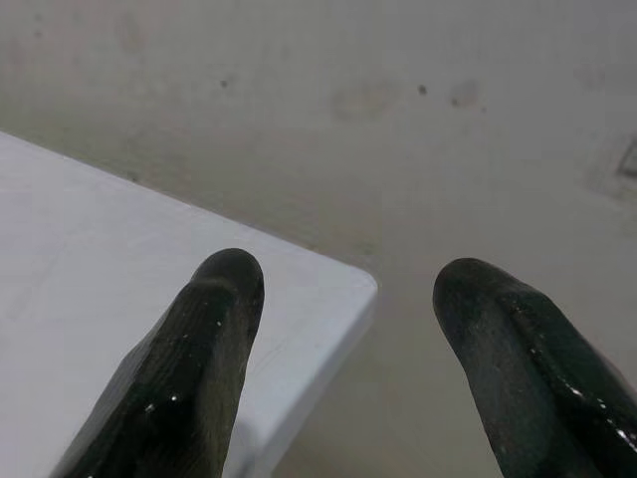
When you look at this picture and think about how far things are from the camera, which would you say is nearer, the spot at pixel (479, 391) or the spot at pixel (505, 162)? the spot at pixel (479, 391)
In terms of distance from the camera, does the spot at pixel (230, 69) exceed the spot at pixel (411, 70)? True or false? true
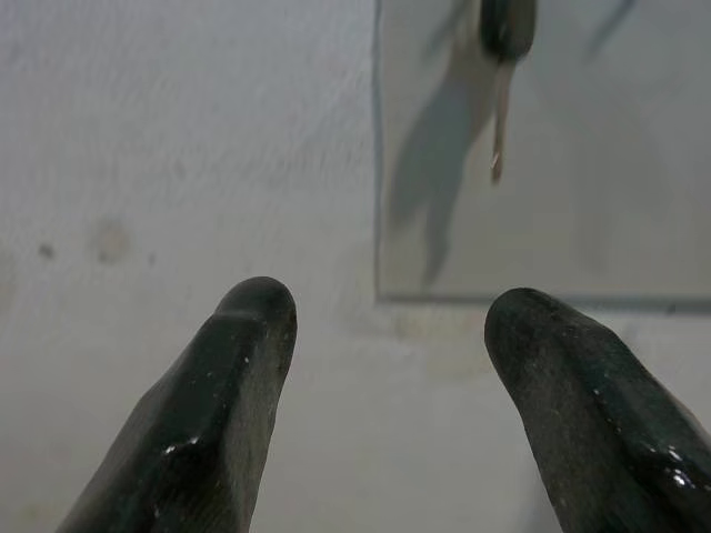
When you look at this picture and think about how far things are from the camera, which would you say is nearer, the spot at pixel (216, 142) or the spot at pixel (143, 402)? the spot at pixel (143, 402)
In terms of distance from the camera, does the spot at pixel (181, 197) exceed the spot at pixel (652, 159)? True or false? true
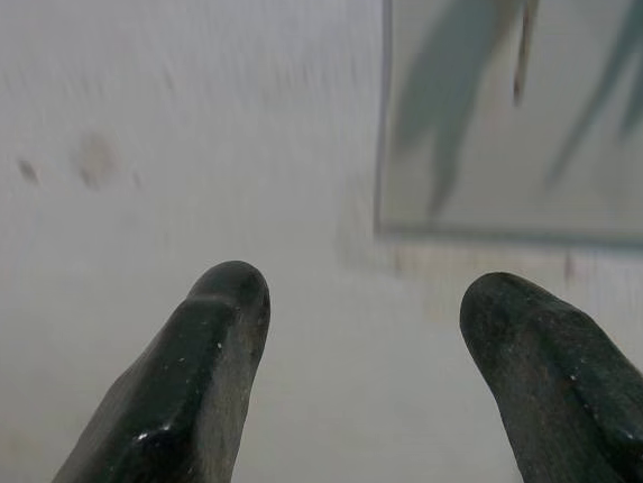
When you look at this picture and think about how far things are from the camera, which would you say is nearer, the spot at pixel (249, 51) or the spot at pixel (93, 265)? the spot at pixel (249, 51)
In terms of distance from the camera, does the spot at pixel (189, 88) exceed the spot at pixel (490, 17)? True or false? true
